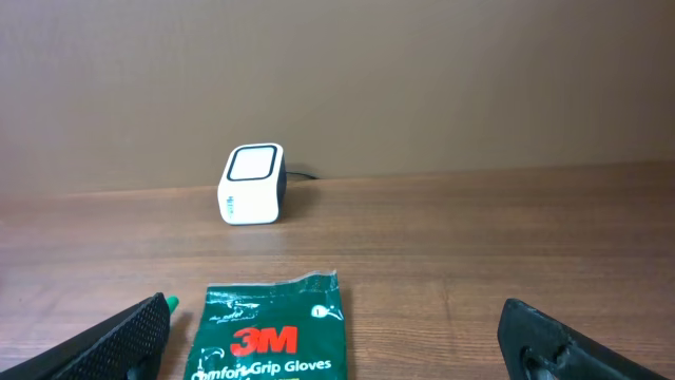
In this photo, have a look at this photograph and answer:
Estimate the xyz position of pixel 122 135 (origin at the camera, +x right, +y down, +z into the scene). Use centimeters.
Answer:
(-40.0, -10.0, 64.3)

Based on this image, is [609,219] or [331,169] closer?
[609,219]

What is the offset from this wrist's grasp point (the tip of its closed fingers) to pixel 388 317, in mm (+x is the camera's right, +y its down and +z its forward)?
(53, 89, 235)

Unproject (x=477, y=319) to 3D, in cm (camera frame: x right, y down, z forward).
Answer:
(13.3, 12.1, 31.7)

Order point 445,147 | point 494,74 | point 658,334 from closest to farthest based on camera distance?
point 658,334 < point 494,74 < point 445,147

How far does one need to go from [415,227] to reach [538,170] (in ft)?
0.94

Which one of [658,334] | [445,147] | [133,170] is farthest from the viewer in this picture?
[133,170]

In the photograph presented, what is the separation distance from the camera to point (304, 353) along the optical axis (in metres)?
0.28

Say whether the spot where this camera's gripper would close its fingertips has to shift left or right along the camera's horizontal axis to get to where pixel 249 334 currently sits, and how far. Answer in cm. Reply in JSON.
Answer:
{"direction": "left", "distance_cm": 7.6}

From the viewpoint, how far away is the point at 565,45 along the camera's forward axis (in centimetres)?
51.6

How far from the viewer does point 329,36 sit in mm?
538

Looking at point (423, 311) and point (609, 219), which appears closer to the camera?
point (423, 311)

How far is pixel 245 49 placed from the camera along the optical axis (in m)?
0.56

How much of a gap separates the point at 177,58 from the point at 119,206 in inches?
11.35

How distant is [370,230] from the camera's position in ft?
1.55

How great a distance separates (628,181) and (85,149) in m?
0.96

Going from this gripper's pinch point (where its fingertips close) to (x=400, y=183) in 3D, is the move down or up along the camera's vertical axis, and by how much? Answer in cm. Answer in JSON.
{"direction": "up", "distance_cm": 4.5}

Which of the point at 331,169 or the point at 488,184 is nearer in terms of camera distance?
the point at 488,184

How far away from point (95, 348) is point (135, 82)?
64.7 cm

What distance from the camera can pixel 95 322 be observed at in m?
0.36

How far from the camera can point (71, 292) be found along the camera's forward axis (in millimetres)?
411

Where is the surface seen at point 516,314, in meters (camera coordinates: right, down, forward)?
(0.046, 0.032, 0.087)

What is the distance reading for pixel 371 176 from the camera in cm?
63.4

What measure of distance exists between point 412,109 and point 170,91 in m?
0.42

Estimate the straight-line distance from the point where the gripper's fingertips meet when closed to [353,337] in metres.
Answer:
0.24

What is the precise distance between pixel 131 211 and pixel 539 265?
62.9 cm

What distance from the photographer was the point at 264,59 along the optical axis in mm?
562
